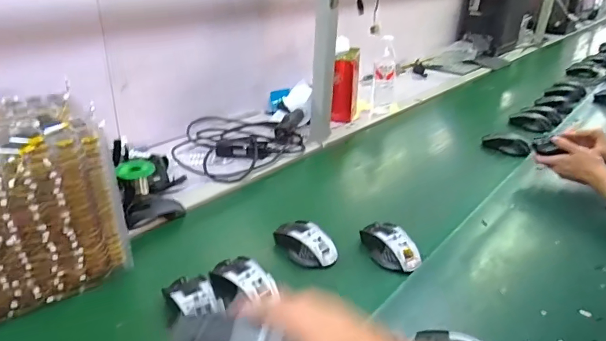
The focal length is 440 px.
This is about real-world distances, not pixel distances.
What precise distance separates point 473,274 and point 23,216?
658 millimetres

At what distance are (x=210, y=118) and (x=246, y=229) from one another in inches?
12.98

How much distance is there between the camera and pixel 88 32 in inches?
35.27

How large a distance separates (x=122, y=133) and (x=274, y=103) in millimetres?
530

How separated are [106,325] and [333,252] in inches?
13.78

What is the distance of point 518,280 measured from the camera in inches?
27.21

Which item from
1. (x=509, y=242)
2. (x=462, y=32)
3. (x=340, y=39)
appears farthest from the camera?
(x=462, y=32)

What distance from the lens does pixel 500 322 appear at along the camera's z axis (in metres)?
0.627

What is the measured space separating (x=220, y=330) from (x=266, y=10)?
3.488ft

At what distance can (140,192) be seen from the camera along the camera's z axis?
84.0cm

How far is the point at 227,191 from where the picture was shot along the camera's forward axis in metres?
0.931

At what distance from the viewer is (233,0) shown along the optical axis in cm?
113.2

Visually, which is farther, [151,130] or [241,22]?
[241,22]

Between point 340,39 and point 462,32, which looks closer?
point 340,39

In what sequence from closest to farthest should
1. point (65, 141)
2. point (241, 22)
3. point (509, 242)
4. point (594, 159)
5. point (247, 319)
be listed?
point (247, 319) < point (65, 141) < point (509, 242) < point (594, 159) < point (241, 22)

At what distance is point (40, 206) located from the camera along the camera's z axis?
1.812ft

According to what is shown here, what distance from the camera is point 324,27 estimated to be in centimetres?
101.6

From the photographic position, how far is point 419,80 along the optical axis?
2.000 m

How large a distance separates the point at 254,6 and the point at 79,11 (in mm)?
470

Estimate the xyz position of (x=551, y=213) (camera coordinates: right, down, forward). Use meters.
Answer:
(0.510, 0.088, 0.892)

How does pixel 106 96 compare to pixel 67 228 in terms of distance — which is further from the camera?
pixel 106 96

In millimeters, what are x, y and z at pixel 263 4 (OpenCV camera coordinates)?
(-110, -462, 1210)

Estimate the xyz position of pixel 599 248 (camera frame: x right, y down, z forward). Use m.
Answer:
(0.526, 0.139, 0.771)
